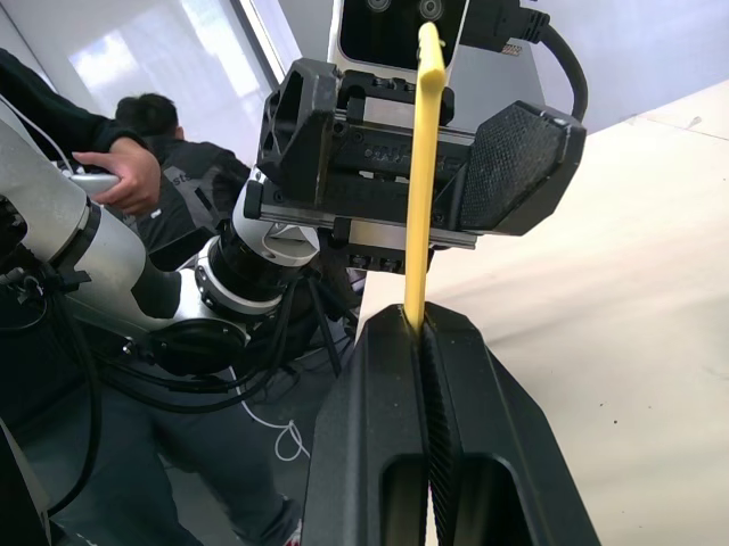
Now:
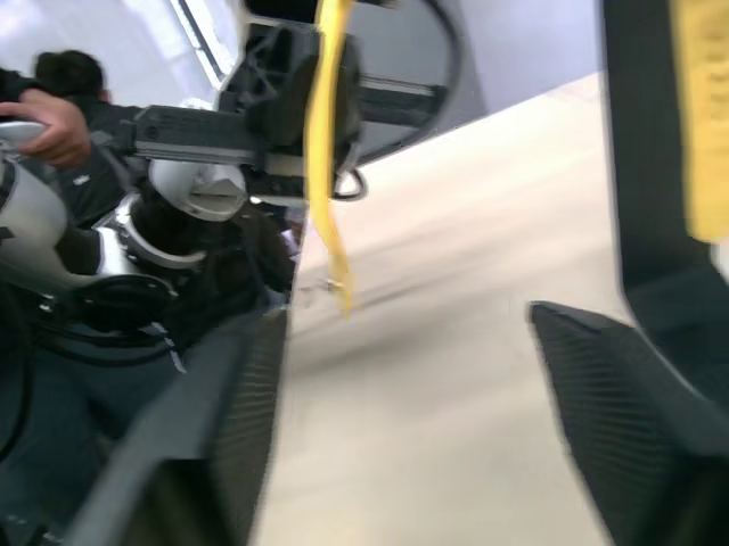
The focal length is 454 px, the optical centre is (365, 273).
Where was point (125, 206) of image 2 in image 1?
[205, 248]
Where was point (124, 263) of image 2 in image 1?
[201, 306]
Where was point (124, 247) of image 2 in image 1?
[201, 290]
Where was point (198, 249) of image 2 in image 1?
[273, 295]
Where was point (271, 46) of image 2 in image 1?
moved
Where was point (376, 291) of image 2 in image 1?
hidden
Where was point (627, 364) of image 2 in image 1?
on the gripper
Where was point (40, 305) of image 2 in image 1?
[125, 346]
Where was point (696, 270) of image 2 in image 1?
out of view
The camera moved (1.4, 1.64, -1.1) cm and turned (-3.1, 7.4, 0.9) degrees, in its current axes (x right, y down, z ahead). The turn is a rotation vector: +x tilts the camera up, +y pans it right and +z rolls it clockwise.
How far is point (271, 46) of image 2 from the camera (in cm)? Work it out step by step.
Match in image 1: it moved, so can't triangulate
Depth ~ 14.1 cm
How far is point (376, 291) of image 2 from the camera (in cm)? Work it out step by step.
Match in image 1: hidden, so can't triangulate
Depth ~ 38.3 cm
